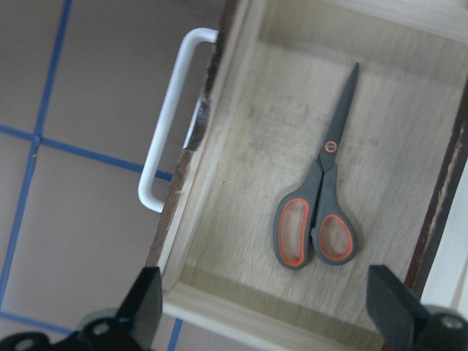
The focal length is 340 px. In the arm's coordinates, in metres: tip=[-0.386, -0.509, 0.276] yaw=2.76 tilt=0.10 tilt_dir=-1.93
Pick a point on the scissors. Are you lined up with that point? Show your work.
Scissors: pixel (309, 211)
Where the gripper would land: (249, 235)
Gap right in the image: about 0.054 m
Gap up in the image: about 0.024 m
Image right, in the arm's axes = (cos(yaw), sin(yaw)) = (cos(2.76), sin(2.76)) = (-0.928, 0.372)
Image up, in the arm's axes = (-sin(yaw), cos(yaw)) = (-0.372, -0.928)
Move = gap right * image right + gap up * image up = 0.054 * (-0.928, 0.372) + 0.024 * (-0.372, -0.928) = (-0.059, -0.002) m
New position = tip + move = (-0.386, -0.509) + (-0.059, -0.002) = (-0.445, -0.511) m
Distance to move = sqrt((-0.059)^2 + (-0.002)^2) = 0.059 m
Lined up (within 0.02 m)? 0.059 >= 0.02, so no
